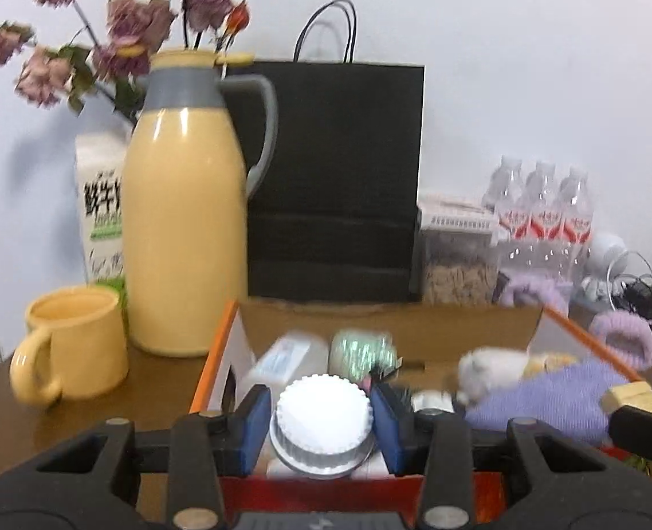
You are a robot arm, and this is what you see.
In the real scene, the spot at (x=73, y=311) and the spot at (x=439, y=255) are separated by 43.7 cm, point to point.
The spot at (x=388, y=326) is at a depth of 40.9 cm.
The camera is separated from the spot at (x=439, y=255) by 54.0 cm.
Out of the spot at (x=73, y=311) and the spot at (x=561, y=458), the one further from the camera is the spot at (x=73, y=311).
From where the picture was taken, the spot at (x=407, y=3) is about 55.7 cm away.
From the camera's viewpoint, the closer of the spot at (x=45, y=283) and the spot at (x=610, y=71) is the spot at (x=610, y=71).
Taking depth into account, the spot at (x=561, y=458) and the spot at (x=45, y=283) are 84.1 cm apart.
